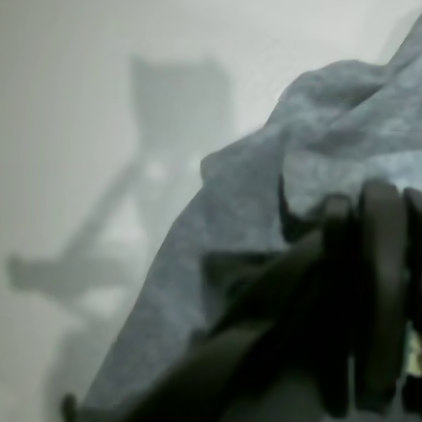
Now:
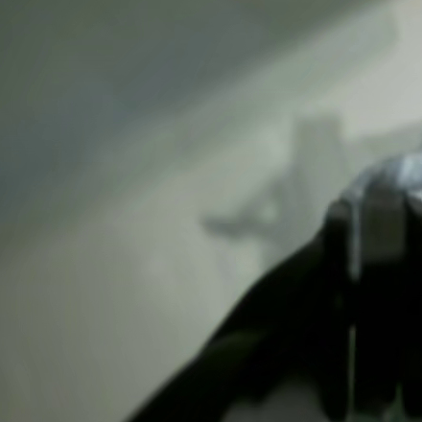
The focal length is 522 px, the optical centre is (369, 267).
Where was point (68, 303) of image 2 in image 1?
out of view
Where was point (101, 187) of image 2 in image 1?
out of view
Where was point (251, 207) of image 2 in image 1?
out of view
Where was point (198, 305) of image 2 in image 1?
out of view
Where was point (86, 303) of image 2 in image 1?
out of view
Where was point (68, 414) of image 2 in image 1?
out of view
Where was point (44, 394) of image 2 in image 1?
out of view
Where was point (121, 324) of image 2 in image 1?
out of view
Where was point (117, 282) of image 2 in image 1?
out of view
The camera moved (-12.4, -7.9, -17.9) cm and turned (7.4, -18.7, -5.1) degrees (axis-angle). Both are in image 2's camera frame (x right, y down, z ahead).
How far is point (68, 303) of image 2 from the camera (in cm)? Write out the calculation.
Same point in image 1: out of view, so can't triangulate
Depth by eye ≈ 51.4 cm
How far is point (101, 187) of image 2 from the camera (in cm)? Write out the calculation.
Same point in image 1: out of view, so can't triangulate
Depth by eye ≈ 53.1 cm
